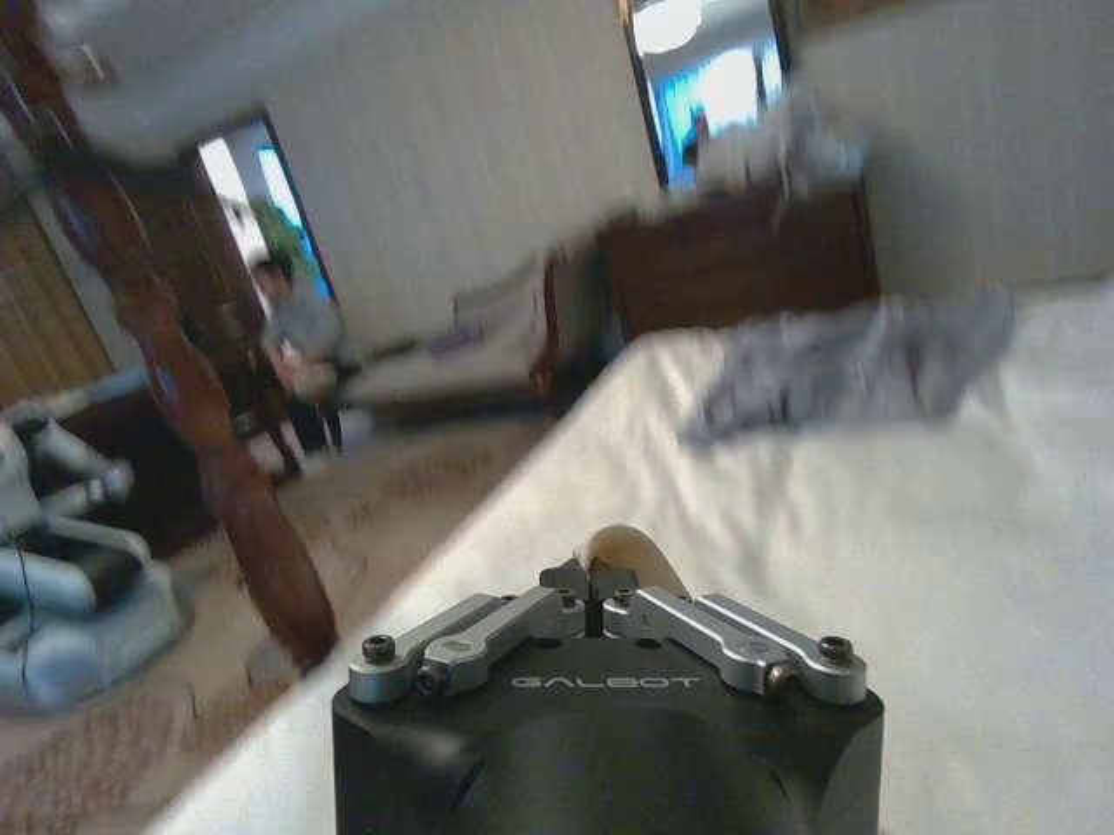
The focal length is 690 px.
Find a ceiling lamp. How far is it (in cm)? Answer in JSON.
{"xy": [667, 25], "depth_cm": 301.2}
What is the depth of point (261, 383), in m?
3.613
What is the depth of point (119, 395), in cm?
287.2
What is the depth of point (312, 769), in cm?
64.5
